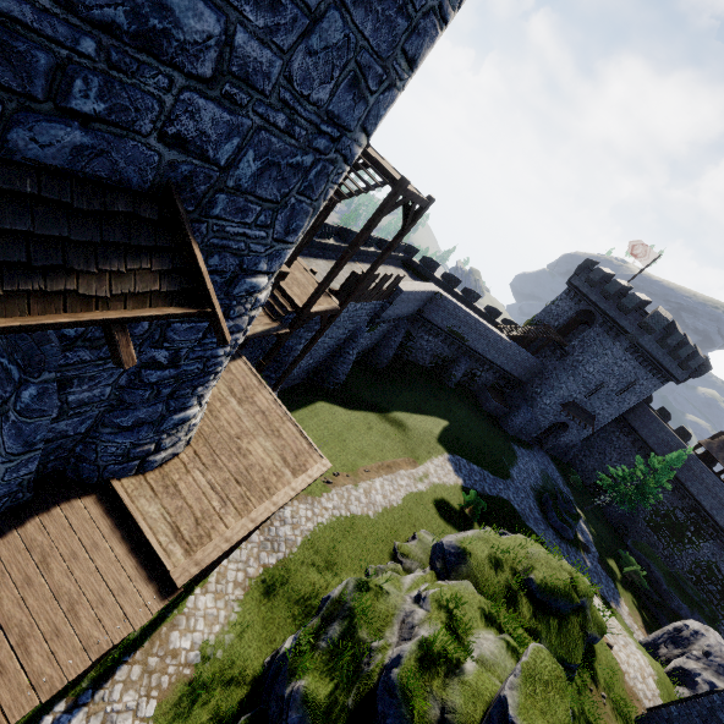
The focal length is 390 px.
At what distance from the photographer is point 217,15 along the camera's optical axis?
3018mm

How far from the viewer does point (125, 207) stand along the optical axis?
362cm

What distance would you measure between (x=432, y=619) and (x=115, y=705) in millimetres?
8081

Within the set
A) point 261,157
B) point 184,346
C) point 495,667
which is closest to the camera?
point 261,157

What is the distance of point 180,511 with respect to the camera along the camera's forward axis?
7509mm

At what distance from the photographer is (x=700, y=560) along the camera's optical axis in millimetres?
36835

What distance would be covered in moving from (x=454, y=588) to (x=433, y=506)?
33.9ft

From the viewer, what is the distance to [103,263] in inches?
141

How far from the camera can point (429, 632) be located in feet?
33.8

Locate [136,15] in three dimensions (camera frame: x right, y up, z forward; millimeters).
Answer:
(-1576, 2420, 2671)

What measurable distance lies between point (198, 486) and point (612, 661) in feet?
62.2

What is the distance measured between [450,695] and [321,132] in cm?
1160

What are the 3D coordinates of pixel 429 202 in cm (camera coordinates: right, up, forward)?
(263, 622, 1524)

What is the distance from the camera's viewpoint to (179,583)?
6.65 meters

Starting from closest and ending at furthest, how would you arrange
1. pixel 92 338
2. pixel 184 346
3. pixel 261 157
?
pixel 261 157
pixel 92 338
pixel 184 346

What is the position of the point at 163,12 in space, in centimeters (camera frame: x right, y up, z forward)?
(-144, 252, 277)

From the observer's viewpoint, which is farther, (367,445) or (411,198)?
(367,445)

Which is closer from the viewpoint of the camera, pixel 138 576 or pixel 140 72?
pixel 140 72

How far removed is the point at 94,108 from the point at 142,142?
463 mm

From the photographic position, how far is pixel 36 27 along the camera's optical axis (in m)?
2.38

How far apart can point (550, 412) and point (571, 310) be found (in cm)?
1101

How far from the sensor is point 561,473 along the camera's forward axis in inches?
1670
